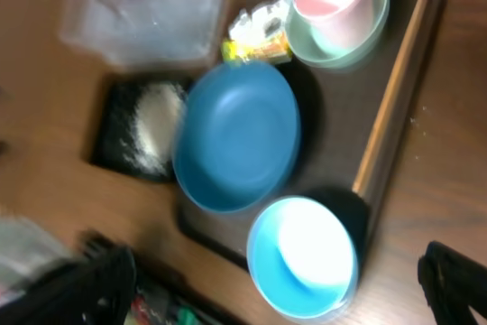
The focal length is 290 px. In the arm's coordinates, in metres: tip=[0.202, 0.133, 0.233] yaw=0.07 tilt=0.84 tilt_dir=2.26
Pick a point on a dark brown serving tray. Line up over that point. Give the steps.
Dark brown serving tray: pixel (353, 100)
Where the gripper would land: (404, 241)
Error right in the image ≈ -0.040 m
Error up in the image ≈ 0.160 m
Image right, in the arm's axes = (cos(yaw), sin(yaw)) = (cos(0.07), sin(0.07)) = (0.998, 0.070)
Image up, in the arm's axes = (-sin(yaw), cos(yaw)) = (-0.070, 0.998)
Move = error right × image right + error up × image up = -0.040 × (0.998, 0.070) + 0.160 × (-0.070, 0.998) = (-0.051, 0.157) m
Target = tip + move = (0.202, 0.133) + (-0.051, 0.157) = (0.151, 0.290) m
Distance to move = √((-0.051)² + 0.157²) = 0.165 m
Lined up before moving (within 0.02 m)? 0.165 ≥ 0.02, so no
